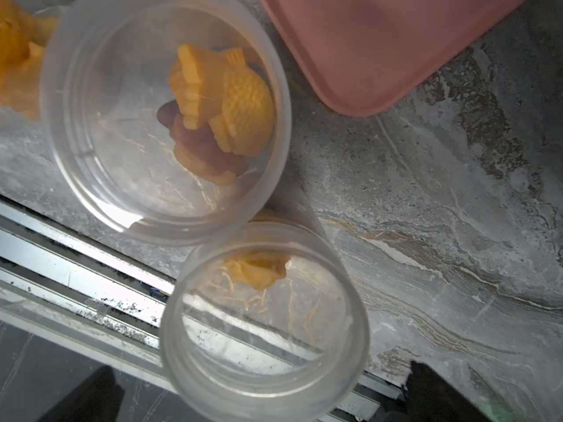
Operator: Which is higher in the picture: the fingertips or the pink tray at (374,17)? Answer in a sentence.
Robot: In the picture, the pink tray at (374,17) appears higher than the fingertips.
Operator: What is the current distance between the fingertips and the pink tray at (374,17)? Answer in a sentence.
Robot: The distance separating the pink tray at (374,17) from the fingertips is 19.0 cm.
